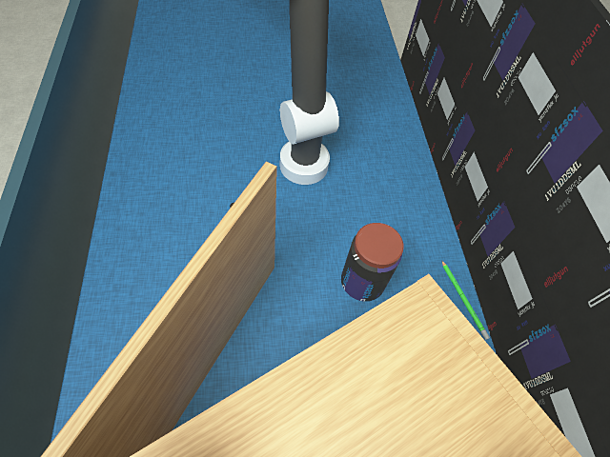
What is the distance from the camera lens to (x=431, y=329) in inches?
15.36

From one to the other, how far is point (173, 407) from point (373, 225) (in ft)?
1.147

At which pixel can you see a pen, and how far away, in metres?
(465, 301), 0.682 metres

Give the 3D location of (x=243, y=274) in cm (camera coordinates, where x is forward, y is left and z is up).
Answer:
(54.8, 7.9, -5.9)

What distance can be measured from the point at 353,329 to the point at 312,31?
0.409 m

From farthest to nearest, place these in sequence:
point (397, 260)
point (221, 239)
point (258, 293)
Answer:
point (258, 293)
point (397, 260)
point (221, 239)

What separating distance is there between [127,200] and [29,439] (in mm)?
383

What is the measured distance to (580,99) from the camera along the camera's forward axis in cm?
90.4

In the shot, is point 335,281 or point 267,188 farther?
point 335,281

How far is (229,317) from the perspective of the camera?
574 mm

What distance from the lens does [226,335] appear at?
60.2 centimetres

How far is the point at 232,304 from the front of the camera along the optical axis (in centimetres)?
55.9

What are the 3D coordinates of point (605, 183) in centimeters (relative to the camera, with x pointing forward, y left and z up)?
(84.9, -59.7, 9.0)

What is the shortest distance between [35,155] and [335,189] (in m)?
0.488

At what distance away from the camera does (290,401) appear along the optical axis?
34.9cm

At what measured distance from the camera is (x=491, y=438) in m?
0.345

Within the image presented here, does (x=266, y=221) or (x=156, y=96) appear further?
(x=156, y=96)

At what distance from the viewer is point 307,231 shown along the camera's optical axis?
0.739 meters

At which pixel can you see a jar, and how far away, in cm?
(372, 261), 57.1 cm
